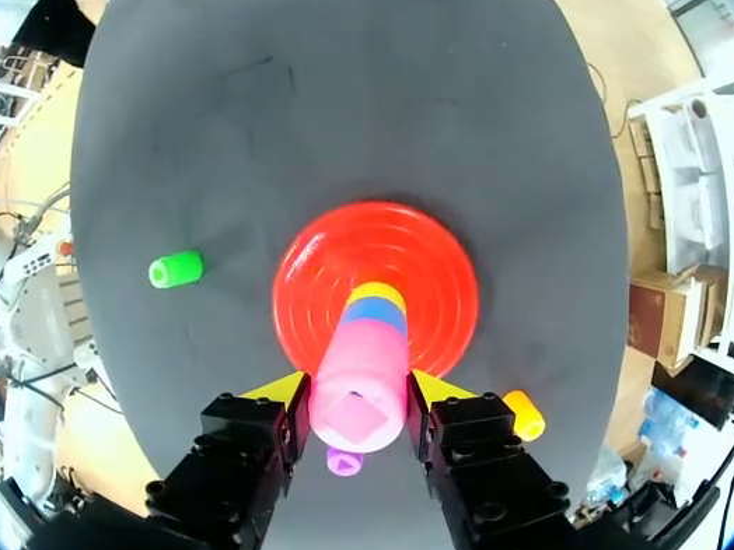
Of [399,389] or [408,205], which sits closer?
[399,389]

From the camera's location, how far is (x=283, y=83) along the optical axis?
222mm

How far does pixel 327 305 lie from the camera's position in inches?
9.06

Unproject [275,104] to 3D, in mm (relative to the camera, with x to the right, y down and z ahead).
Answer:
(-83, -153, 225)

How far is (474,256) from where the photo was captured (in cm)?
24.2

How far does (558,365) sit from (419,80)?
31.5 cm

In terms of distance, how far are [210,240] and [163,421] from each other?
26.7cm

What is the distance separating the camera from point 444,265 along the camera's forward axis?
221 mm

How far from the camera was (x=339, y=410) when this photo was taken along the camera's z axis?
0.088 meters

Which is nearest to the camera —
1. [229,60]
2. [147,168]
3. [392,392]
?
[392,392]

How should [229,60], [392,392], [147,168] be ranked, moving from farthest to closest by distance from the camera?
[147,168], [229,60], [392,392]

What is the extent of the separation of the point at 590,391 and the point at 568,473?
0.160 meters

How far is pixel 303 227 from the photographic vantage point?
243 millimetres

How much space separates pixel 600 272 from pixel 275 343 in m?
0.335

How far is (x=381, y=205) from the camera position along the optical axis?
21.9 cm

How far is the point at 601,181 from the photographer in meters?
0.223

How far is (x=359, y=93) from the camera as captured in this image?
0.729 ft

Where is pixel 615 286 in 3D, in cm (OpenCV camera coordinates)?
(27.2, 1.4, 24.0)

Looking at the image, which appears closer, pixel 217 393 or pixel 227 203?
pixel 227 203

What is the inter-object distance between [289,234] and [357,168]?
0.080 metres

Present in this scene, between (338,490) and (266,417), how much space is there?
1.031ft

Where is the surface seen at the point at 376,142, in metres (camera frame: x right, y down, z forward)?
(0.007, -0.111, 0.230)
